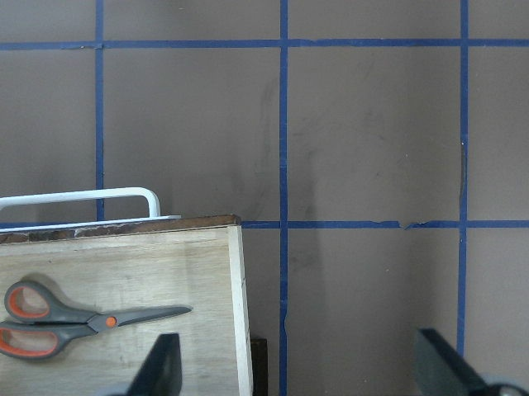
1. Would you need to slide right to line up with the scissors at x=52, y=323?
nope
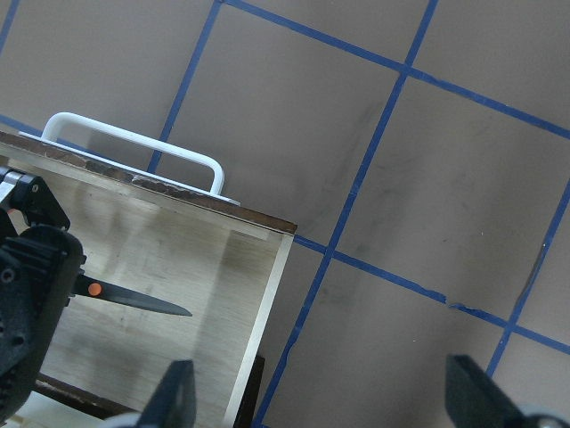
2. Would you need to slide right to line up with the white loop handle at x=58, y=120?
nope
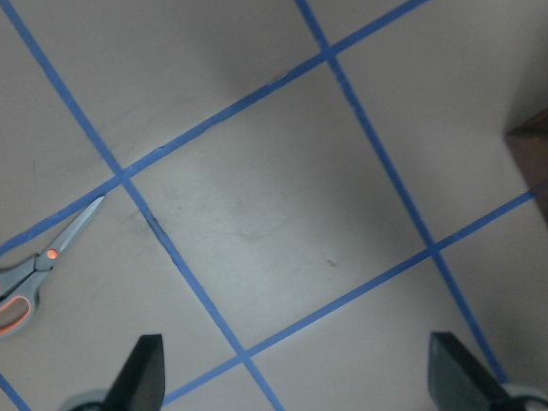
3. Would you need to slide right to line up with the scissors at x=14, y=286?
nope
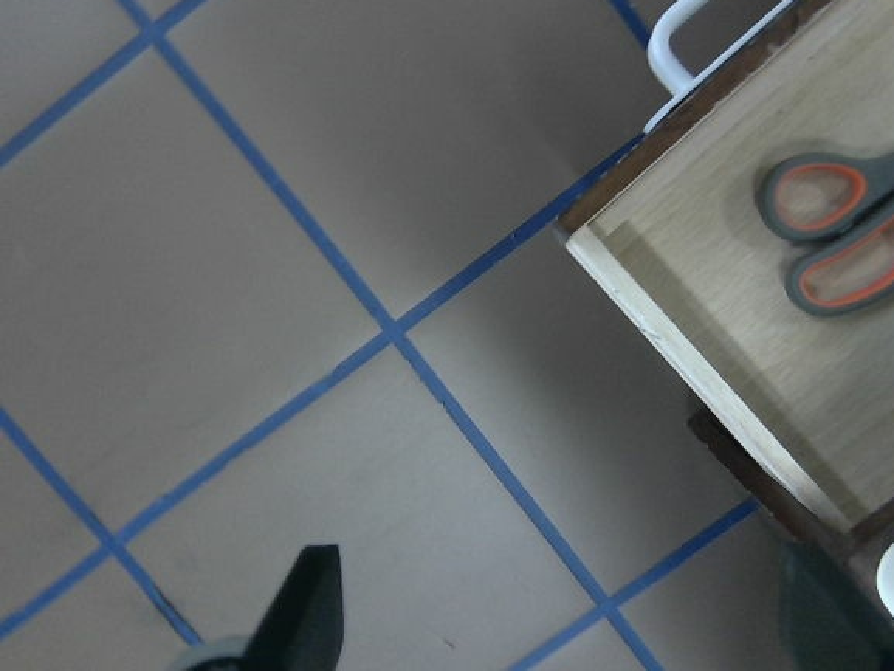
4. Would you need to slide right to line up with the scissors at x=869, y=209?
yep
